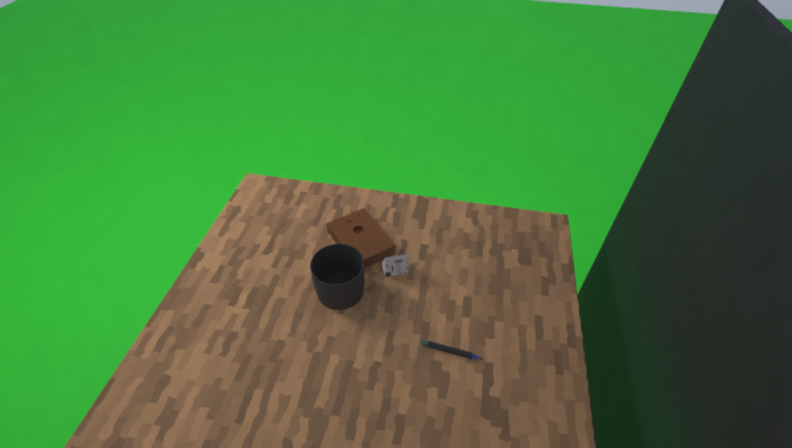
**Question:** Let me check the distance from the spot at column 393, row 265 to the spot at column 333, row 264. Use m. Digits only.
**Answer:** 0.129

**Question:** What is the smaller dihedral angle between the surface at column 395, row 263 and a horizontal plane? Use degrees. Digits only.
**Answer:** 90

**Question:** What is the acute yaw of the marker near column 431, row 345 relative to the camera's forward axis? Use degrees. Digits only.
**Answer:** 74

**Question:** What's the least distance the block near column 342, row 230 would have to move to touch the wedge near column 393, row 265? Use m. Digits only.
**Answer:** 0.007

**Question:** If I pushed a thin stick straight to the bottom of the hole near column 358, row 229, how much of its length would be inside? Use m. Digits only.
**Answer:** 0.010

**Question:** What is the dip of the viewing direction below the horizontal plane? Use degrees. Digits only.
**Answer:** 45

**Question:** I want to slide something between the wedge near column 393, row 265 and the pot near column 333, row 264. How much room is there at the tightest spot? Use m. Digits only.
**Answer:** 0.048

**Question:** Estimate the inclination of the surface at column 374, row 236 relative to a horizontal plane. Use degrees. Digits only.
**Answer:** 0

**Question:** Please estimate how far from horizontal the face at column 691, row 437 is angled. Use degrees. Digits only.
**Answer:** 90

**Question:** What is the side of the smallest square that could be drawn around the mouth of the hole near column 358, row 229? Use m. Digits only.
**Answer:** 0.025

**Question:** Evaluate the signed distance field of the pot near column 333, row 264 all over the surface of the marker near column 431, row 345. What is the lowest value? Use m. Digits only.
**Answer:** 0.158

